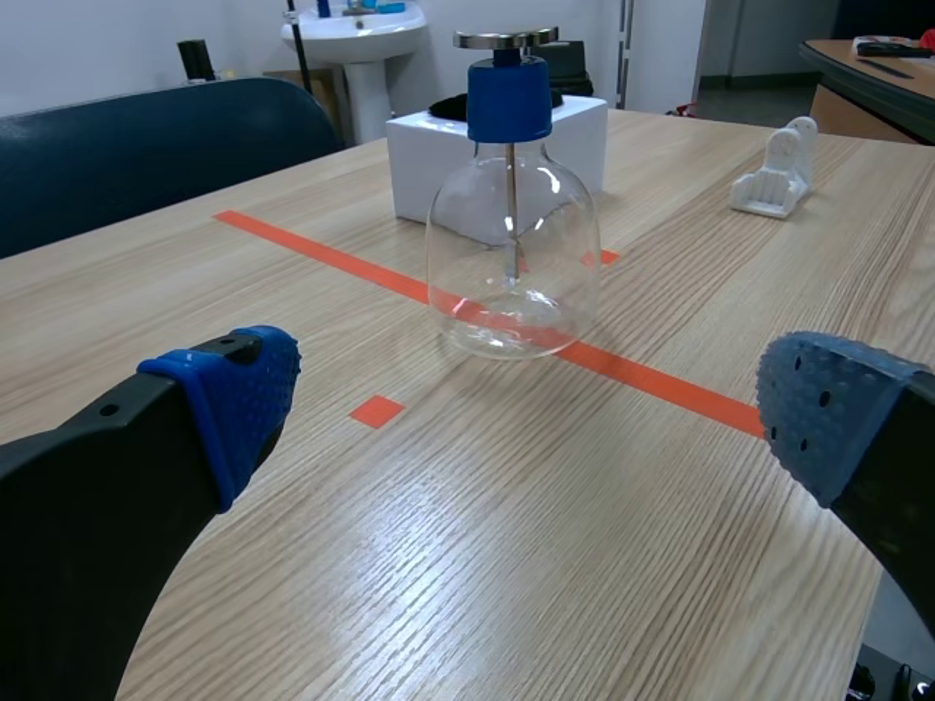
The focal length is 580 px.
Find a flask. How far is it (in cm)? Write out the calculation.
Pixel: (512, 241)
Edges: (514, 32), (514, 358)
Size in the image = 358 − 32 = 326 px
Actual size ≈ 15.2 cm
Depth = focal length × actual size ÷ size in the image = 580 × 15.2 ÷ 326 = 27.0 cm
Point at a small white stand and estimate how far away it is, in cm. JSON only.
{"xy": [780, 173], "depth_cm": 45.3}
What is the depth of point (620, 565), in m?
0.204
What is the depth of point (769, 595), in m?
0.192
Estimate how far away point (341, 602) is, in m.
0.197
